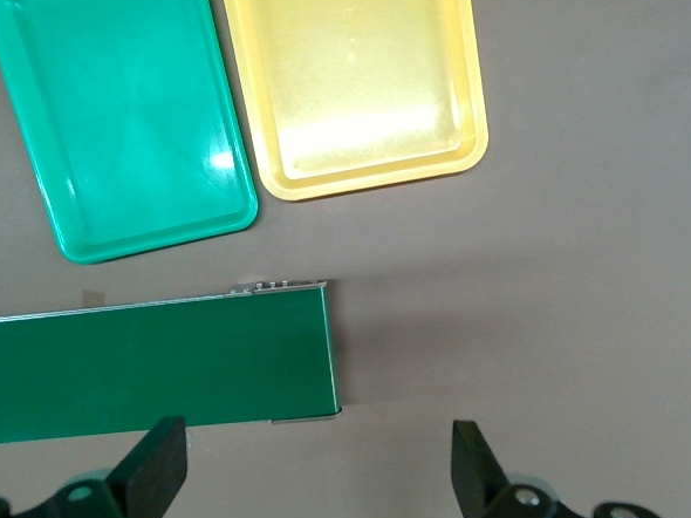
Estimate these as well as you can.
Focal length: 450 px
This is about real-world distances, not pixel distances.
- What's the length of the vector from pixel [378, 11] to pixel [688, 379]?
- Around 23.5 inches.
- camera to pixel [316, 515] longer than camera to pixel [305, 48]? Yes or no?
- Yes.
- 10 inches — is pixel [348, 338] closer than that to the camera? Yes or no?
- No.
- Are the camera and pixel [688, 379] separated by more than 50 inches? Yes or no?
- No.
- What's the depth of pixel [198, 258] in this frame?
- Around 22.5 inches.
